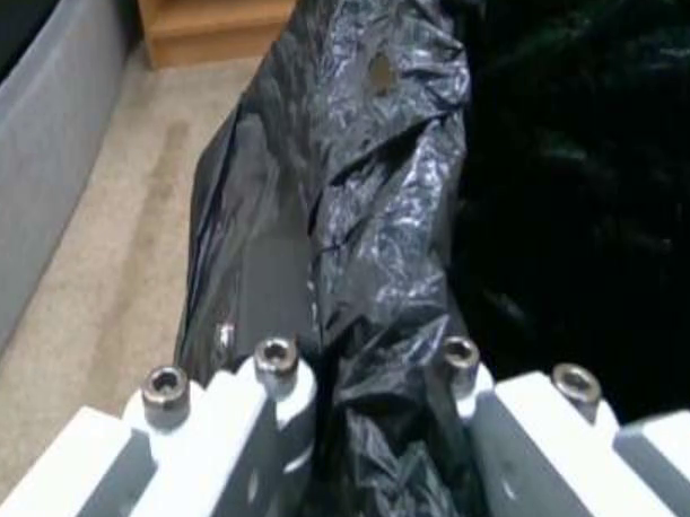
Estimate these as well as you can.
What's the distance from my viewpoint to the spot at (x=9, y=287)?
Looks like 26.2 inches.
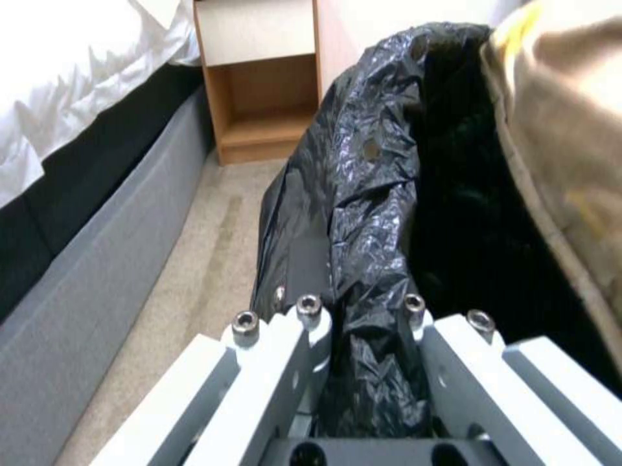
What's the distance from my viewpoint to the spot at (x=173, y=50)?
Looks like 33.6 inches.
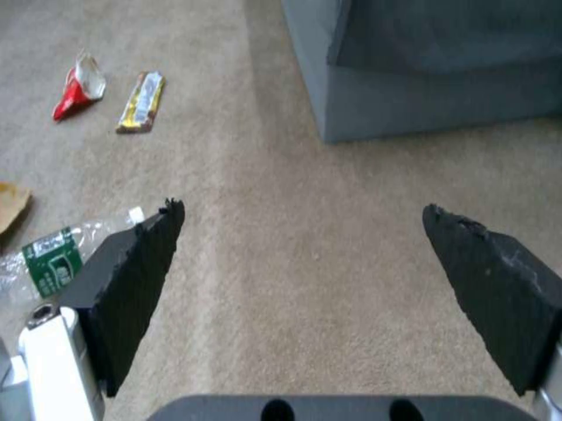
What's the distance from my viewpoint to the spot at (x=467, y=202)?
Looks like 18.7 inches.
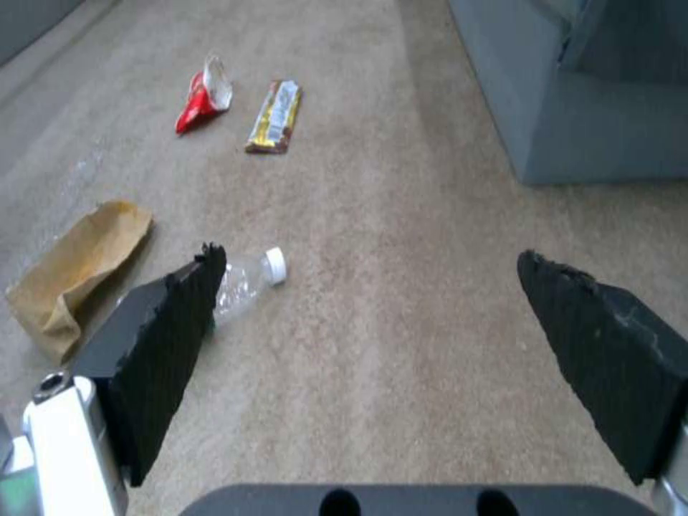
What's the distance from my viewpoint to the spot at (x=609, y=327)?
Looks like 3.3 inches.
